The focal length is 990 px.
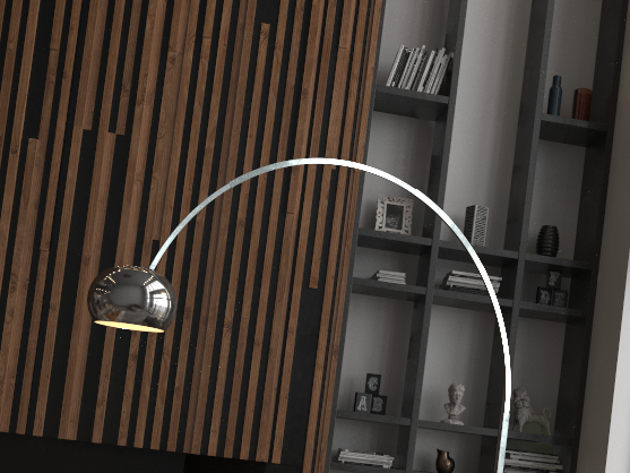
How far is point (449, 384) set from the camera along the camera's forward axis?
5.83 metres

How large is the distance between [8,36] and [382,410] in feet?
9.15

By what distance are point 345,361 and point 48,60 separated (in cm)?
227

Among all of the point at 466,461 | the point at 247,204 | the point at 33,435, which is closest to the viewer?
the point at 33,435

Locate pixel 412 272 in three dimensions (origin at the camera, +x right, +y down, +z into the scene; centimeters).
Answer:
(58, 21, 593)

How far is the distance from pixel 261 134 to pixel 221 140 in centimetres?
22

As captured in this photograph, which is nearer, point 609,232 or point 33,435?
point 33,435

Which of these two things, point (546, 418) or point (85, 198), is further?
point (546, 418)

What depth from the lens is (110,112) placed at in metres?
5.42

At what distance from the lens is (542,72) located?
5.87 m

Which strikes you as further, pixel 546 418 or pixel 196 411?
pixel 546 418

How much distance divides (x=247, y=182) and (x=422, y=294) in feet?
3.77

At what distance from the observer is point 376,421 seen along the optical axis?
5.41 metres

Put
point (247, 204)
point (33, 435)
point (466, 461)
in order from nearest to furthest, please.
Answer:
point (33, 435) → point (247, 204) → point (466, 461)

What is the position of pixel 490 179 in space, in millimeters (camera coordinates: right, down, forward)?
(1064, -340, 6086)

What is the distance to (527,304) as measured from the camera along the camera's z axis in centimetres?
562

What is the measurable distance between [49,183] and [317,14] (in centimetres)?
169

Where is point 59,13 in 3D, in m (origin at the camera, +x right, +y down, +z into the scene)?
(-1.31, -1.13, 5.47)

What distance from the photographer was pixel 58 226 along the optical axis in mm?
5285

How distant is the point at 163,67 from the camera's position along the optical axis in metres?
5.50

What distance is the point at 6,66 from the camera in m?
5.39

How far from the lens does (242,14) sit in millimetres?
5582

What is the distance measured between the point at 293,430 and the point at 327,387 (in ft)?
0.96
